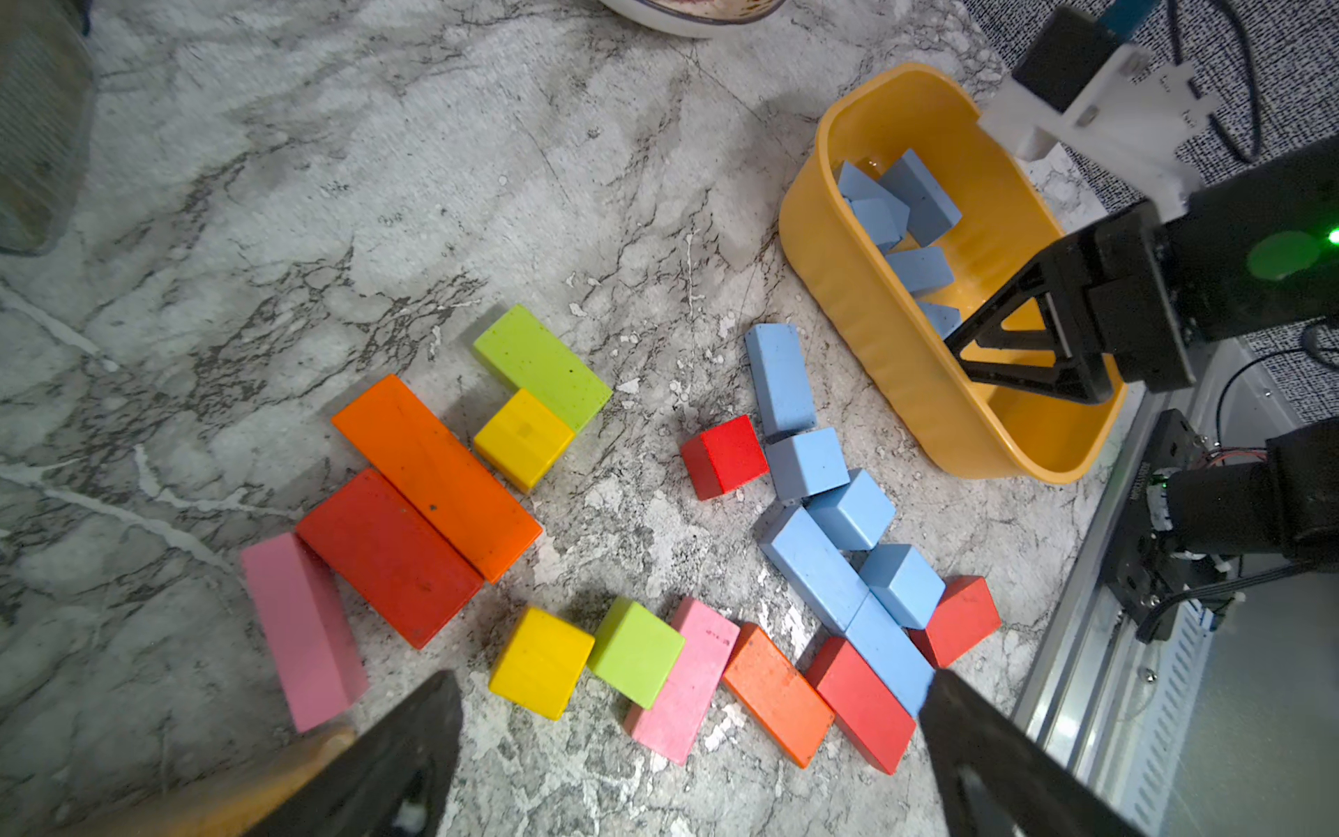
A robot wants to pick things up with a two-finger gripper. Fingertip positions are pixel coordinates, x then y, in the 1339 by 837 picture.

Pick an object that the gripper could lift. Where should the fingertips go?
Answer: [[690, 409], [745, 508]]

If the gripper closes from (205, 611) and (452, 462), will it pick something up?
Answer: Yes

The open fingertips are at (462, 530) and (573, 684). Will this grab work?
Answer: No

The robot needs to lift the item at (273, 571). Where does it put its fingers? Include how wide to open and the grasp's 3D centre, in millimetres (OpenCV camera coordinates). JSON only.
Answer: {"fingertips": [[307, 504], [438, 658]], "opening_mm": 74, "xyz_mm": [-119, 56, 179]}

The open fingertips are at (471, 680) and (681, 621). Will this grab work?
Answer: Yes

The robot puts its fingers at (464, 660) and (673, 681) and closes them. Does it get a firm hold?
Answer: Yes

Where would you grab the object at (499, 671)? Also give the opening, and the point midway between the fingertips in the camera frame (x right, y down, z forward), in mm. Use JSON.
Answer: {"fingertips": [[582, 726], [588, 572]], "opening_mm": 58, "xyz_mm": [-42, 89, 201]}

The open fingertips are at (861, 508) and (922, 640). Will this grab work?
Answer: No

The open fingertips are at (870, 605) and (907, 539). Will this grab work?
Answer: Yes

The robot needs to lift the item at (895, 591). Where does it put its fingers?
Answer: [[871, 619], [921, 545]]

